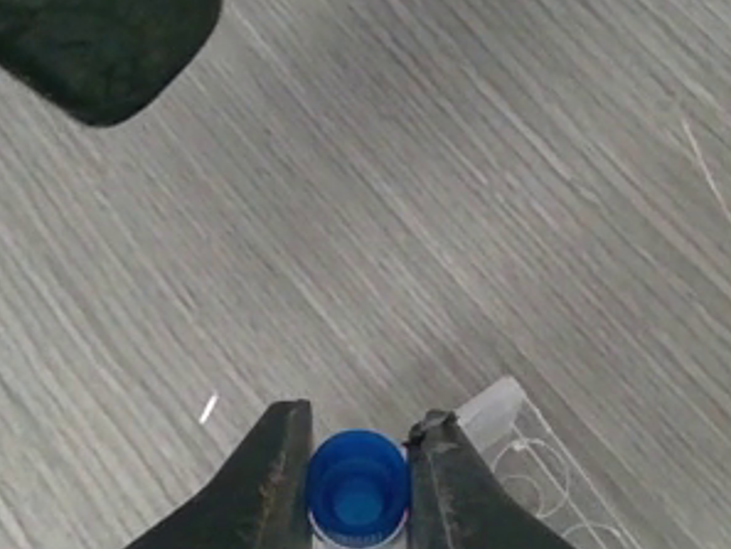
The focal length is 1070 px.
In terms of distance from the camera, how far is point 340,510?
124mm

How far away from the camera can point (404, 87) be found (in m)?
0.263

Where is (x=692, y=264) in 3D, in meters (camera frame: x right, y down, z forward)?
(0.075, -0.002, 0.245)

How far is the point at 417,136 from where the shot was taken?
258mm

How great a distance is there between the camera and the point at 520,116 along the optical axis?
0.850ft

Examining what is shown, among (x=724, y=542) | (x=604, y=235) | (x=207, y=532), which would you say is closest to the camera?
(x=207, y=532)

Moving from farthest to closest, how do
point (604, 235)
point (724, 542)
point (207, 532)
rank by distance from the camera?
point (604, 235) → point (724, 542) → point (207, 532)

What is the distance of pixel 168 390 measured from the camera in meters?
0.241

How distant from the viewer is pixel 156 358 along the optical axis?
0.243 meters

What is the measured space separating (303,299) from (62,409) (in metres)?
0.060

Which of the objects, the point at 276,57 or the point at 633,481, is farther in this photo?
the point at 276,57

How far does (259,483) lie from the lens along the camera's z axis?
0.359 feet

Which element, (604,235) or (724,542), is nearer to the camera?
(724,542)

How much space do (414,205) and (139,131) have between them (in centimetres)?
7.0

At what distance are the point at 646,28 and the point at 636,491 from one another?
115mm

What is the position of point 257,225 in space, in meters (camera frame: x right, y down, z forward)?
(-0.025, -0.011, 0.253)

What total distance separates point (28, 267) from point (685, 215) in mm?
155

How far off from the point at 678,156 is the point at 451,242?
5.8 cm

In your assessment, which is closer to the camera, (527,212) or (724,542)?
(724,542)

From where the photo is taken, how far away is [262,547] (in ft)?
0.302

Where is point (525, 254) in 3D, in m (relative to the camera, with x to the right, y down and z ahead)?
(0.037, -0.004, 0.247)

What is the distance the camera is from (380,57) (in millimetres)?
266

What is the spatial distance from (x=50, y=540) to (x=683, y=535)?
0.137 m
